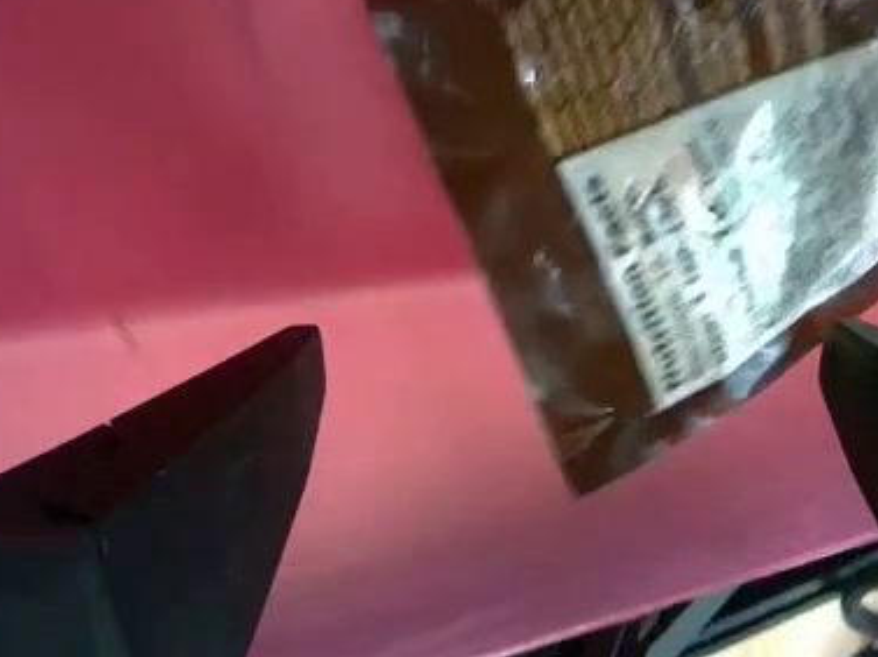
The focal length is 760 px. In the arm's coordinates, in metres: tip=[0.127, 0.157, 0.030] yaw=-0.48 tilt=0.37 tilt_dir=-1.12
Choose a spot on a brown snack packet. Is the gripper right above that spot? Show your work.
Brown snack packet: pixel (758, 171)
Where the gripper would land: (581, 340)
Offset right in the picture ≈ 0.034 m
Offset up in the picture ≈ 0.018 m
Picture right, in the arm's axes = (cos(yaw), sin(yaw)) = (cos(-0.48), sin(-0.48)) = (0.887, -0.462)
Picture up, in the arm's axes = (-sin(yaw), cos(yaw)) = (0.462, 0.887)
Move = offset right × picture right + offset up × picture up = 0.034 × (0.887, -0.462) + 0.018 × (0.462, 0.887) = (0.038, 0.000) m
New position = tip + move = (0.127, 0.157) + (0.038, 0.000) = (0.165, 0.157) m
Length of the move = √(0.038² + 0.000²) = 0.038 m
Lined up (within 0.02 m)? 0.038 ≥ 0.02, so no
